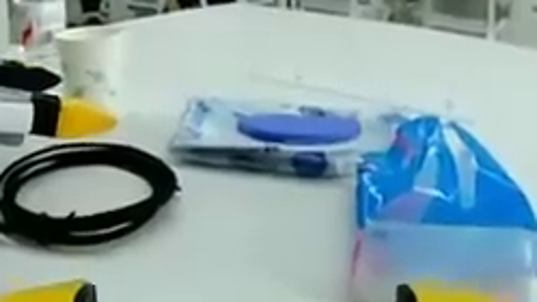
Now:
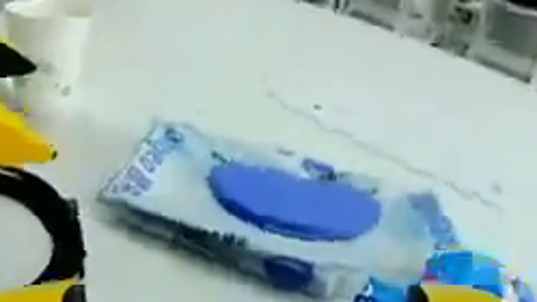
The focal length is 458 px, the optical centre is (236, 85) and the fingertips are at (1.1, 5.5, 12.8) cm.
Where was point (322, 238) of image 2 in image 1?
[326, 142]
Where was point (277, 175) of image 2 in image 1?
[283, 117]
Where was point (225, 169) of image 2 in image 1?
[247, 119]
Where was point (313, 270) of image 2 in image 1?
[326, 157]
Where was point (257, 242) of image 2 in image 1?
[285, 147]
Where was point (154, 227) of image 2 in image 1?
[211, 158]
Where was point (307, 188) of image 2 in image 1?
[306, 121]
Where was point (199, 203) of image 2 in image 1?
[238, 137]
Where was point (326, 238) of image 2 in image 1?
[329, 142]
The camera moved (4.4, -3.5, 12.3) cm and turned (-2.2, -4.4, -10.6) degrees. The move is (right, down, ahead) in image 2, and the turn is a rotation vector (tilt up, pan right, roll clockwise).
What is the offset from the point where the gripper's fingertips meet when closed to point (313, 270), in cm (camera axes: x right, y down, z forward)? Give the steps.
Match in image 1: (326, 157)
Lens distortion: too large to triangulate
Estimated depth ≈ 20.3 cm
Right of the camera ≈ 3.7 cm
Down from the camera ≈ 8.8 cm
From the fingertips = (right, down, depth) − fingertips = (3.7, 8.8, 20.3) − (1.1, 5.5, 12.8) = (2.6, 3.3, 7.5) cm
Between the fingers? no
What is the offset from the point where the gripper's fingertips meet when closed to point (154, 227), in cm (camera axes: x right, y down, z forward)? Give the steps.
Match in image 1: (211, 158)
Lens distortion: too large to triangulate
Estimated depth ≈ 23.3 cm
Right of the camera ≈ -4.4 cm
Down from the camera ≈ 7.6 cm
From the fingertips = (right, down, depth) − fingertips = (-4.4, 7.6, 23.3) − (1.1, 5.5, 12.8) = (-5.5, 2.1, 10.5) cm
Between the fingers? no
